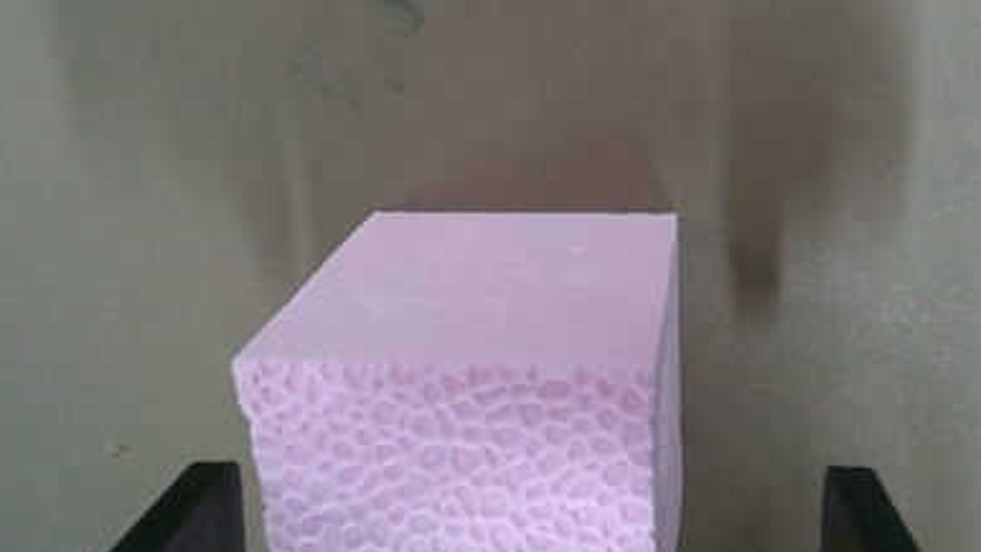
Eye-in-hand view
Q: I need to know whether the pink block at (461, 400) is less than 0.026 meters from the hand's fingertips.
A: nope
